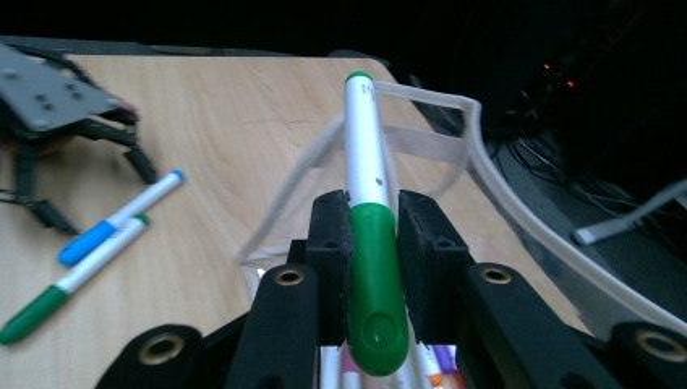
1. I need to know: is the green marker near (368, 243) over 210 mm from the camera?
no
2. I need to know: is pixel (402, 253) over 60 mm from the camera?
yes
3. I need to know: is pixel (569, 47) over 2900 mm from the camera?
no
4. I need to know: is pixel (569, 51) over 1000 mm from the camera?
yes
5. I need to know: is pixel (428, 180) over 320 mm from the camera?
yes
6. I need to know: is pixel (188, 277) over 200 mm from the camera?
yes
